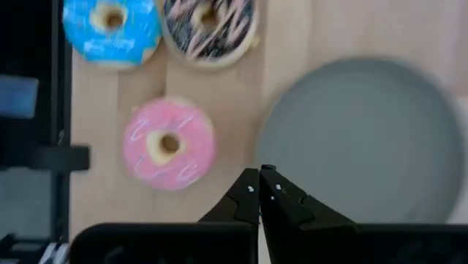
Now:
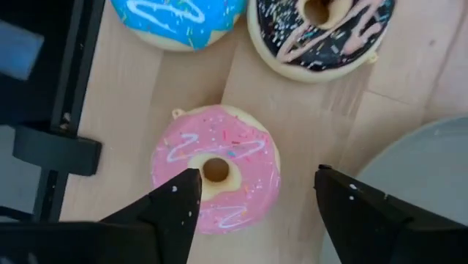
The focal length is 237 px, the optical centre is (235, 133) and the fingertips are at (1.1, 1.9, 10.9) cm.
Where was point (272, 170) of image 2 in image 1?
[203, 131]
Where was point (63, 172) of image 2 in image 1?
[66, 172]
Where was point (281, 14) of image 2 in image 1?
[179, 32]
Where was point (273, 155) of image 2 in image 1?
[201, 122]
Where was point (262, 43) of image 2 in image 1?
[175, 51]
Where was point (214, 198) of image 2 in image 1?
[170, 161]
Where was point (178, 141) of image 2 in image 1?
[135, 126]
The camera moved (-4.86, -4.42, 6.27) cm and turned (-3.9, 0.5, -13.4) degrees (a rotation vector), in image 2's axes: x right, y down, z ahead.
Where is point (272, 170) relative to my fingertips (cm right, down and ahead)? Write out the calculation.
Same point in image 1: (203, 131)
Lens distortion: small
Without the rotation = (203, 131) rotated by (3.9, -0.5, 13.4) degrees = (204, 107)
Shift in x = 204 - 272 = -68 px
Pixels from centre = 204 - 235 = -31 px
Depth = (focal length · move right - pixels from centre · move ahead) / shift = (237 · (-4.86) - (-31) · 6.27) / (-68) = (-1151.82 - (-194.37)) / (-68) = -957.45 / (-68) = 14.1 cm
Right of the camera = (x - centre x) · depth / focal length = (272 - 235) · 14.1 / 237 = 2.2 cm
Down from the camera = (y - centre y) · depth / focal length = (170 - 133) · 14.1 / 237 = 2.2 cm
Offset = (right, down, depth) - fingertips = (2.2, 2.2, 14.1) - (1.1, 1.9, 10.9) = (1.1, 0.3, 3.2) cm
Between the fingers? no
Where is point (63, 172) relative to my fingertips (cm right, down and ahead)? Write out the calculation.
Same point in image 1: (66, 172)
Lens distortion: small
Without the rotation = (66, 172) rotated by (3.9, -0.5, 13.4) degrees = (61, 115)
Shift in y = 115 - 172 = -57 px
Pixels from centre = 115 - 133 = -18 px
Depth = (focal length · move down - pixels from centre · move ahead) / shift = (237 · (-4.42) - (-18) · 6.27) / (-57) = (-1047.54 - (-112.86)) / (-57) = -934.68 / (-57) = 16.4 cm
Right of the camera ≈ -12.1 cm
Down from the camera ≈ 2.8 cm
Offset = (right, down, depth) - fingertips = (-12.1, 2.8, 16.4) - (1.1, 1.9, 10.9) = (-13.2, 0.9, 5.5) cm
Between the fingers? no
